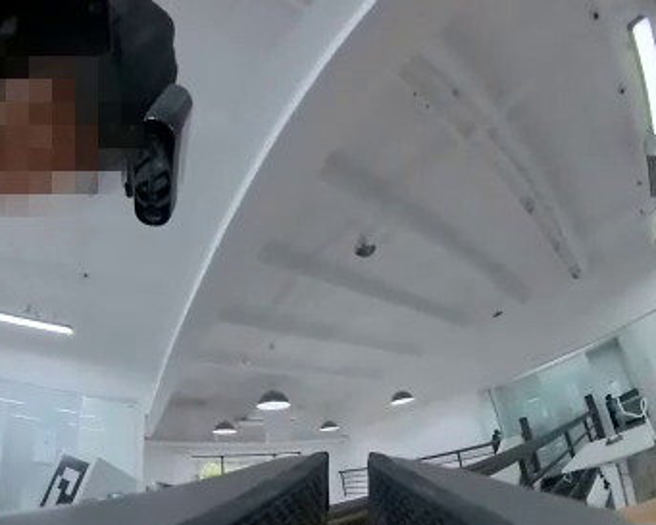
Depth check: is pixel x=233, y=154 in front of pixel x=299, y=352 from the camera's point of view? Yes.
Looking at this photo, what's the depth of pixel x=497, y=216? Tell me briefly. Pixel x=497, y=216 sits about 3.35 m away.
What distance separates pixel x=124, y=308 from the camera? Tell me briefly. 4.07 m or so.
